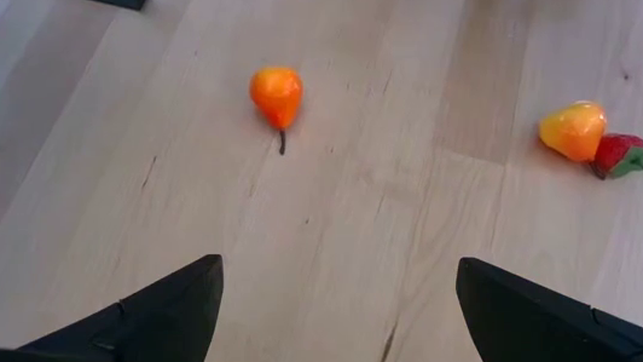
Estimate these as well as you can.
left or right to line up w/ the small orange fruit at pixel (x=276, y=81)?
left
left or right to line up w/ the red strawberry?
right
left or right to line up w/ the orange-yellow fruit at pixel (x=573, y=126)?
right
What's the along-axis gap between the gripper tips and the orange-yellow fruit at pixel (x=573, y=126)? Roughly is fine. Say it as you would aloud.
twelve centimetres
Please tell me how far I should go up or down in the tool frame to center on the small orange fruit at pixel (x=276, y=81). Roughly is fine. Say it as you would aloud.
five centimetres up
